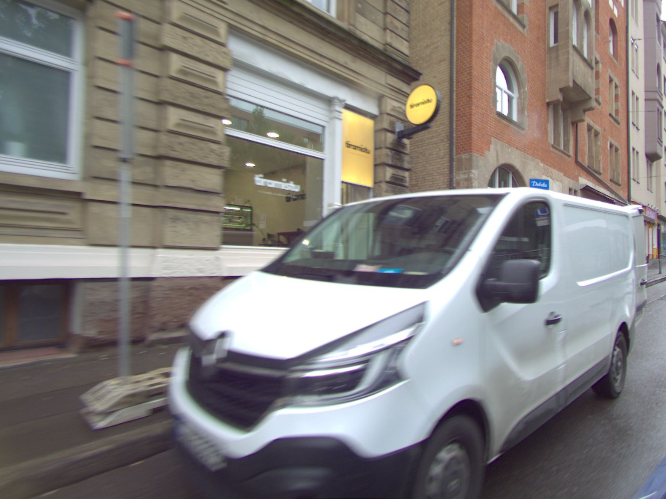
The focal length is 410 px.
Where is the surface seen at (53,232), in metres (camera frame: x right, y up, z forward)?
(-3.13, 0.19, 4.82)

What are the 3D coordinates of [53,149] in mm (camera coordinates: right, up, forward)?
(-3309, 1151, 5072)

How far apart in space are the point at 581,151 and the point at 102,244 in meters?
18.7

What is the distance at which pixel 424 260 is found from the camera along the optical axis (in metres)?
2.30

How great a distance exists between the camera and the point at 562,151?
15.8 meters

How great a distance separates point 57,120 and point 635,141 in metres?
29.4

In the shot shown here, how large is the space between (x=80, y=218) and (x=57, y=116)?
1.25 meters

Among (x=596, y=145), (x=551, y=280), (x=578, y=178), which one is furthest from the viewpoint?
(x=596, y=145)

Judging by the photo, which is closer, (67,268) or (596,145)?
(67,268)

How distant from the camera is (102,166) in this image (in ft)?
16.7

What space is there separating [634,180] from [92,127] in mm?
28587

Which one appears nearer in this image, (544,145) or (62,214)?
(62,214)

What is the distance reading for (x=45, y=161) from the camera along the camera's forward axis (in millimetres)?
5019

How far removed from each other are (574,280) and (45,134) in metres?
5.77

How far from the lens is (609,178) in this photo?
20191 millimetres

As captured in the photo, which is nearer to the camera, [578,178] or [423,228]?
[423,228]

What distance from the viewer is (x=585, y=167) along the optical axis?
17718mm

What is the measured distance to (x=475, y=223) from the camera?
2340 millimetres

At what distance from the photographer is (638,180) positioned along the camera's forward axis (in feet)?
81.6

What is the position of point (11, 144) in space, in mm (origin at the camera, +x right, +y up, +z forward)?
(-3628, 1142, 4857)

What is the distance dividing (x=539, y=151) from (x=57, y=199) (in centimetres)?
1432

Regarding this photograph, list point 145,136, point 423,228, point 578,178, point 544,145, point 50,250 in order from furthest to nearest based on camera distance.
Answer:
point 578,178
point 544,145
point 145,136
point 50,250
point 423,228

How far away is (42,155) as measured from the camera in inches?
196
